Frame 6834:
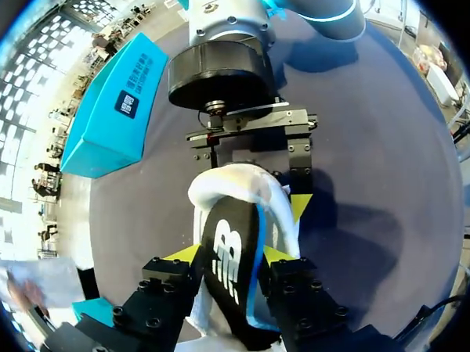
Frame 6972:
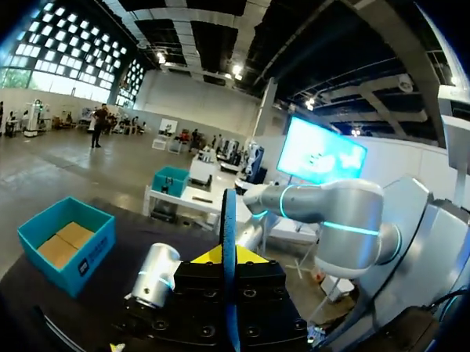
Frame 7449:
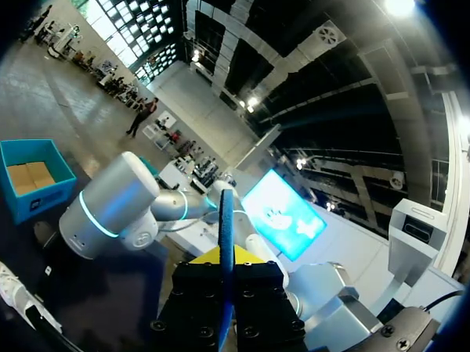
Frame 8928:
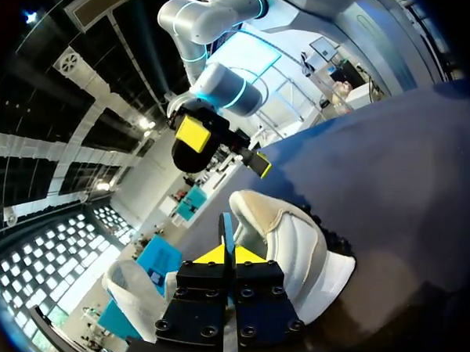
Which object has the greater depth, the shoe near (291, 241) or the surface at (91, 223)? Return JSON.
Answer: {"answer": "surface at (91, 223)"}
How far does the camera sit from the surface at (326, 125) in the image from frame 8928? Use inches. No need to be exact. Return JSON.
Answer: {"answer_in": 15}
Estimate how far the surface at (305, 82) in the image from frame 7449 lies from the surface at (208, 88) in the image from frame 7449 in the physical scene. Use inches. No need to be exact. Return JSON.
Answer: {"answer_in": 229}
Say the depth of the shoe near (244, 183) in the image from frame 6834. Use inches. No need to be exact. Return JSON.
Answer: {"answer_in": 4}
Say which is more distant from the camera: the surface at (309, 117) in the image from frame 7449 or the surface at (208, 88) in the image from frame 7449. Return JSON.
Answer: {"answer": "surface at (208, 88) in the image from frame 7449"}
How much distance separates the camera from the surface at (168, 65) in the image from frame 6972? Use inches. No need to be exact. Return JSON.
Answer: {"answer_in": 280}
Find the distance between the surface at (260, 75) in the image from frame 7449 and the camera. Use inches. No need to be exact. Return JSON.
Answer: {"answer_in": 237}
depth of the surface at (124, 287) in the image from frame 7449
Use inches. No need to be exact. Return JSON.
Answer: {"answer_in": 17}
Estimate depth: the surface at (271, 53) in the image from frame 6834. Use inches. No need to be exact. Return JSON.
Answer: {"answer_in": 10}
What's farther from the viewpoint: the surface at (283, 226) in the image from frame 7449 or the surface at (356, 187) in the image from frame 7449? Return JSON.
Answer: {"answer": "surface at (356, 187) in the image from frame 7449"}
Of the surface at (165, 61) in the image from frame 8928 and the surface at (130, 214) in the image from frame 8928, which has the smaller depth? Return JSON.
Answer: {"answer": "surface at (165, 61) in the image from frame 8928"}
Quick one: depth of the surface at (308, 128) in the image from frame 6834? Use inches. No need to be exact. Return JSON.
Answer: {"answer_in": 5}
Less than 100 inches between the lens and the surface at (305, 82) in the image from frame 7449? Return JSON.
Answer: {"answer": false}
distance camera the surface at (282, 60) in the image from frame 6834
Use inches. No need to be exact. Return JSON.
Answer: {"answer_in": 9}
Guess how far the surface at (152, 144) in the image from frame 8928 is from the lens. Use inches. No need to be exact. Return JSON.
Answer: {"answer_in": 254}
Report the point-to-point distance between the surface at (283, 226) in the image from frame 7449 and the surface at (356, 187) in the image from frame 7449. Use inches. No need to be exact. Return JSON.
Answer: {"answer_in": 255}
